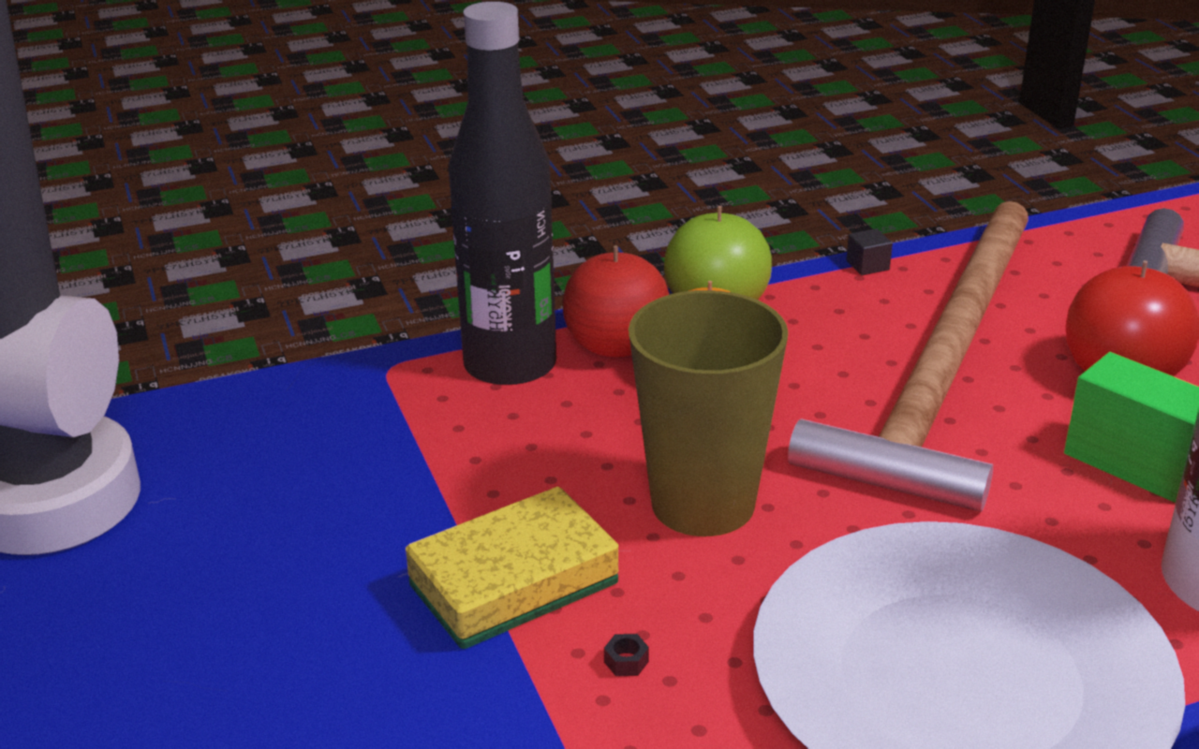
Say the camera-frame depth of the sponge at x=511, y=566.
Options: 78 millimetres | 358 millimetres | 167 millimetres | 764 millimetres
764 millimetres
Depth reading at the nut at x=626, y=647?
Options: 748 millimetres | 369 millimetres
748 millimetres
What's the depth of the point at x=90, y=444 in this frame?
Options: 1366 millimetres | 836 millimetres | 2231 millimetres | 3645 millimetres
836 millimetres
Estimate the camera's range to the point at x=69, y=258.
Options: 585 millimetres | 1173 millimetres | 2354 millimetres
2354 millimetres
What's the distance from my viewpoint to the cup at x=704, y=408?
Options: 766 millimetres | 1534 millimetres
766 millimetres
